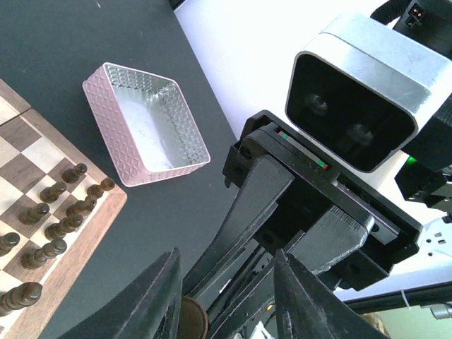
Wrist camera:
### Which direction along each gripper axis, and how far, to get the fingertips on the dark pawn at (24, 296) in inches? Answer in a sentence.
The hand-frame displacement from the fingertips to the dark pawn at (24, 296) is 5.4 inches left, 3.2 inches down and 2.1 inches forward.

### How far past the fingertips, in the pointing direction, is the board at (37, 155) in inches? Answer in a sentence.
Moving straight along its axis, the tool tip reaches the level of the board after 7.2 inches.

### For alignment with the board, what lateral step should the arm take in inches? Answer in a sentence.
Centering the tool tip on the board calls for a sideways translation of 7.7 inches left.

